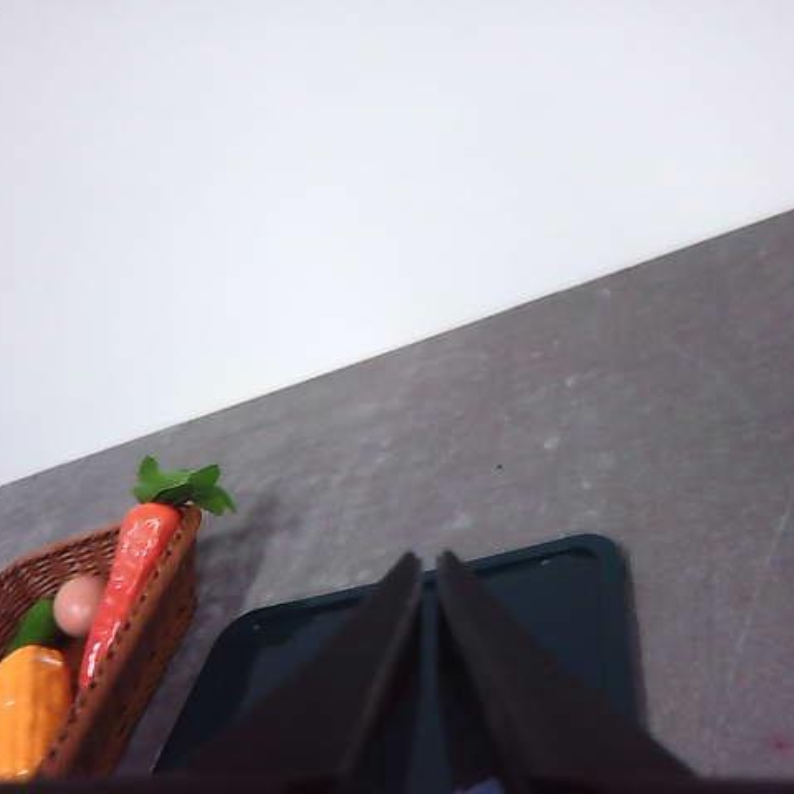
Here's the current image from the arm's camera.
What's the spacing between the jaw tips and the carrot near (153, 521)? [cm]
That's about 43.9cm.
